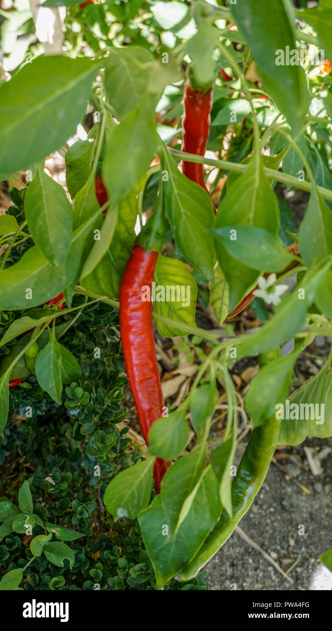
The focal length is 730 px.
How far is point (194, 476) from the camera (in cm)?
42.0
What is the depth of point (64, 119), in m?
0.349
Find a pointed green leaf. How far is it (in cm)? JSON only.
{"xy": [48, 219], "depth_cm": 39.9}
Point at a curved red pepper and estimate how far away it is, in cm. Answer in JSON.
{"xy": [142, 346], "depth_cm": 44.1}
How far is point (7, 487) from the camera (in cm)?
64.2
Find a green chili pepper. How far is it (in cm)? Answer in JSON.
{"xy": [240, 487], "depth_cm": 47.9}
